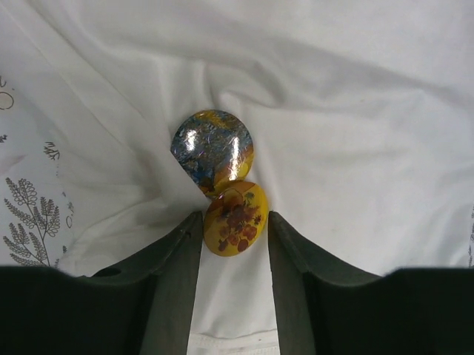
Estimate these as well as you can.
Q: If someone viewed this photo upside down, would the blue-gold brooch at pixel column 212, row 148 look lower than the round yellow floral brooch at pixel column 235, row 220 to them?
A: yes
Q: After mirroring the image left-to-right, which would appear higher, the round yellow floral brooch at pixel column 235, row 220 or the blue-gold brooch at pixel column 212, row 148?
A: the blue-gold brooch
